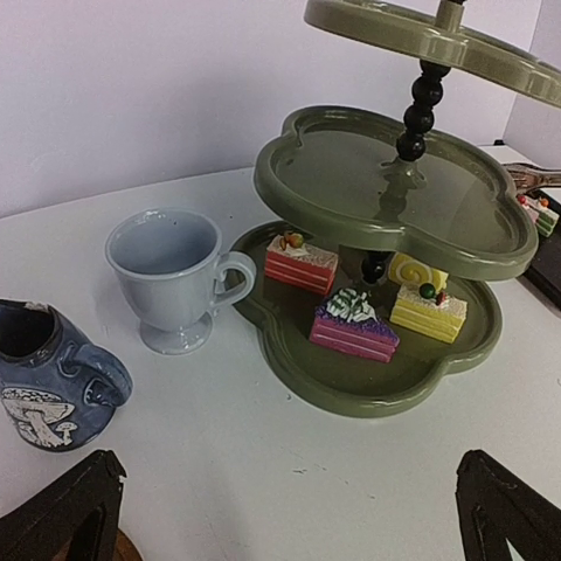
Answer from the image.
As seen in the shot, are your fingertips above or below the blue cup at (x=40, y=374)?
In the shot, the fingertips are below the blue cup at (x=40, y=374).
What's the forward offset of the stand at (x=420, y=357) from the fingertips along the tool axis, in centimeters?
Around 20.5 centimeters forward.
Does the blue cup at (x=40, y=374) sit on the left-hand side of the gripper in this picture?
Yes
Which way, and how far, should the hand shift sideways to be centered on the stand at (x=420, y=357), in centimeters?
For the stand at (x=420, y=357): 11.2 centimeters to the right.
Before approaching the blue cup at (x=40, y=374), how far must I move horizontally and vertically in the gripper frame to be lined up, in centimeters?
The alignment correction needed for the blue cup at (x=40, y=374) in the tool frame is 15.3 centimeters to the left and 5.5 centimeters down.
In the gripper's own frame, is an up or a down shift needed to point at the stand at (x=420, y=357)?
In the gripper frame, pointing straight at the stand at (x=420, y=357) requires the gripper to move down.
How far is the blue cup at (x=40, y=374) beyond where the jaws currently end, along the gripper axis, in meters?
0.097 meters in the pointing direction.
